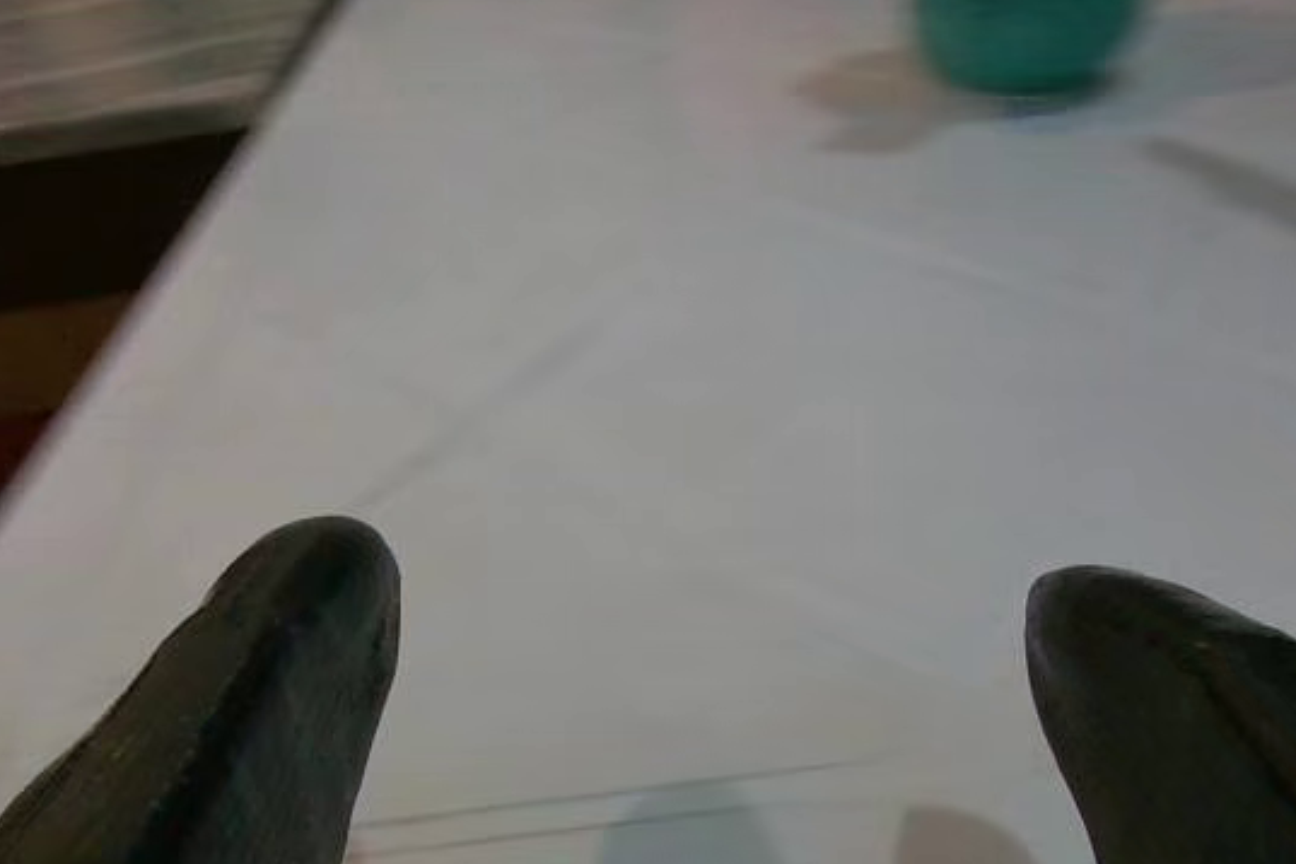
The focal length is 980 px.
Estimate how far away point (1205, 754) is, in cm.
7.0
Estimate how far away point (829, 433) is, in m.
0.183
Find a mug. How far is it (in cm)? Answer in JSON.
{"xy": [1029, 10], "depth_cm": 28.4}
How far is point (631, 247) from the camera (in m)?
0.252
